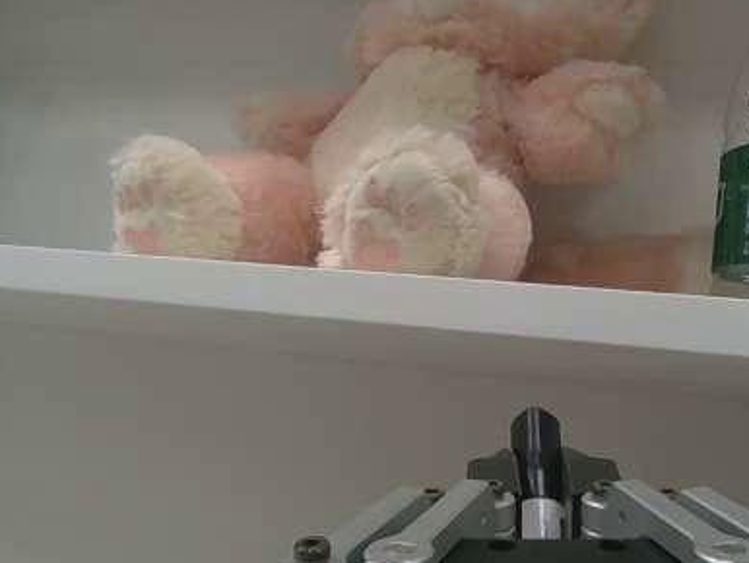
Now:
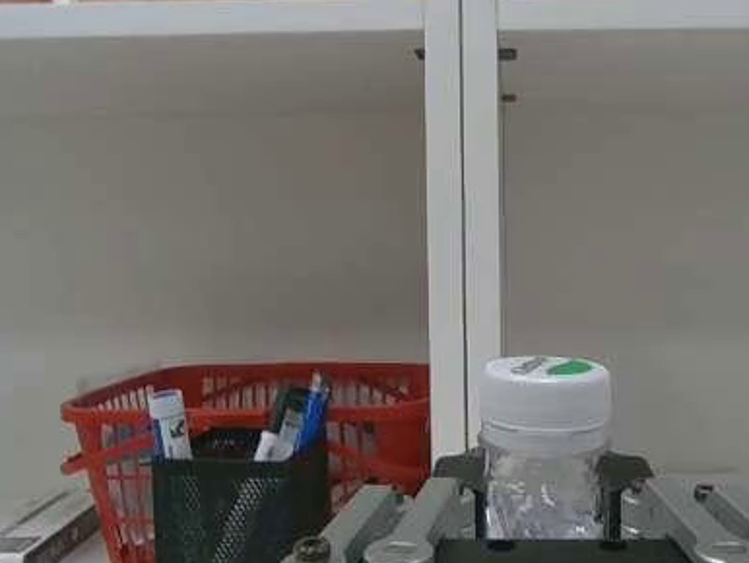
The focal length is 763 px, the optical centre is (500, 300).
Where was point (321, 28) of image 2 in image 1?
[730, 349]
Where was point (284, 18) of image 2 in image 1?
[667, 326]
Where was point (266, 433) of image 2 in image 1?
out of view
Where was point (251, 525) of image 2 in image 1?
out of view
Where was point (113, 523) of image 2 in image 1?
out of view
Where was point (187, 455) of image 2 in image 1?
out of view
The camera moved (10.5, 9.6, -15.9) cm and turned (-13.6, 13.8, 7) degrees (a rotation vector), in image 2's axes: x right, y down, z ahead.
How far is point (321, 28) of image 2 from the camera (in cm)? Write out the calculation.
In image 1: (730, 349)
Lens distortion: small
With the camera's turn undone = (730, 349) rotated by (13.6, -13.8, -7) degrees = (534, 151)
Parallax in x = 534 - 321 = 213 px
Pixels from centre = 534 - 500 = 34 px
Depth = (focal length * move right - pixels from centre * move ahead) / parallax = (763 * 10.5 - 34 * (-15.9)) / 213 = (8011.5 - (-540.6)) / 213 = 8552.1 / 213 = 40.2 cm
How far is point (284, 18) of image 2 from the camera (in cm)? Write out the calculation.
In image 1: (667, 326)
Lens distortion: small
With the camera's turn undone = (667, 326) rotated by (13.6, -13.8, -7) degrees = (473, 134)
Parallax in x = 473 - 284 = 189 px
Pixels from centre = 473 - 500 = -27 px
Depth = (focal length * move right - pixels from centre * move ahead) / parallax = (763 * 10.5 - (-27) * (-15.9)) / 189 = (8011.5 - 429.3) / 189 = 7582.2 / 189 = 40.1 cm
